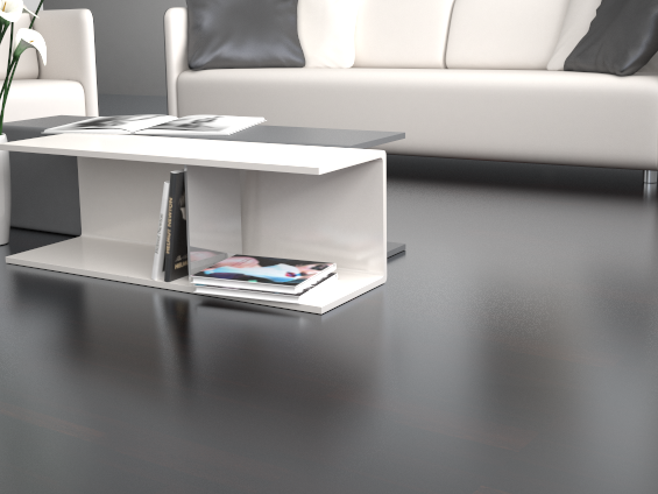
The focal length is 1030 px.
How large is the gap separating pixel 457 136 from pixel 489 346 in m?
2.06

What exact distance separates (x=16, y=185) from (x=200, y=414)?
5.38 ft

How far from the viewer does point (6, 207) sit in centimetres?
285

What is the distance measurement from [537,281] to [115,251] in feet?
3.59

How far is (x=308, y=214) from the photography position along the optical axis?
98.0 inches

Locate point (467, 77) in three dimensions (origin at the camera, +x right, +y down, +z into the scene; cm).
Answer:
(52, -64, 388)

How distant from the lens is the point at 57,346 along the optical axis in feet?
6.55

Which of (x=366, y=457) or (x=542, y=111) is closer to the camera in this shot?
(x=366, y=457)

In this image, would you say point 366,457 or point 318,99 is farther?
point 318,99

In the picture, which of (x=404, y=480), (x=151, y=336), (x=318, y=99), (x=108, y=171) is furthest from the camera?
(x=318, y=99)

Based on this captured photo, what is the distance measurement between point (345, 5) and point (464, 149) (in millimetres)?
1159

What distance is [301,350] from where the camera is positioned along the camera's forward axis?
6.44ft

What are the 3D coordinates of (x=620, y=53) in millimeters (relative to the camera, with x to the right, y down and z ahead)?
(1035, -691, 3657)

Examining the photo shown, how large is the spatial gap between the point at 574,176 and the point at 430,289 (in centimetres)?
169

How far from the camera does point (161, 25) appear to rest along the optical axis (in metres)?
7.77

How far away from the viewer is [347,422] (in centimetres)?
162

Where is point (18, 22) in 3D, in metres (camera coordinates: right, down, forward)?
(-1.36, -0.98, 4.40)

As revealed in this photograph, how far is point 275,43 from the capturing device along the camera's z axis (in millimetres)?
4605

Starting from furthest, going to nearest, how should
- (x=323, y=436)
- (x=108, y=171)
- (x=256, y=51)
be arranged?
(x=256, y=51) > (x=108, y=171) > (x=323, y=436)

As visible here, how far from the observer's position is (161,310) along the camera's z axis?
223 cm

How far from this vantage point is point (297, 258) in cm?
253

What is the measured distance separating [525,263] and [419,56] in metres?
2.16

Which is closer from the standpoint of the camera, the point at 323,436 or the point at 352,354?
the point at 323,436
